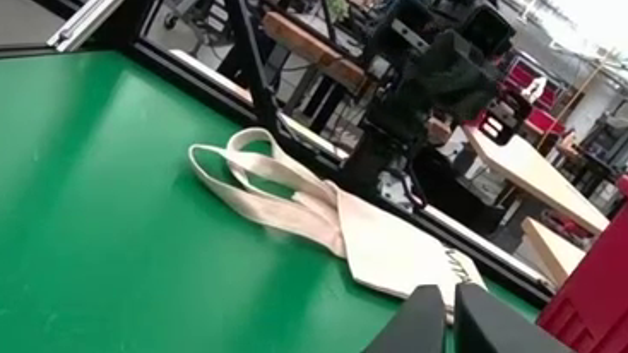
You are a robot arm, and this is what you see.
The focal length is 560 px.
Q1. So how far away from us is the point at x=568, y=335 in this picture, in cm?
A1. 52.8cm.

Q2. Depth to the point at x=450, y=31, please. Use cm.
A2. 57.9cm.

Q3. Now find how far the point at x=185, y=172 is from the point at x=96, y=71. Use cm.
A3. 20.7cm.

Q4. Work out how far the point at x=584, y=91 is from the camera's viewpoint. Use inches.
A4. 197.8in.

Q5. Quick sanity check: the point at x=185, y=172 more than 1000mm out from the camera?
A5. No.

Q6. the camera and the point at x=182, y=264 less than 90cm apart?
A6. Yes.

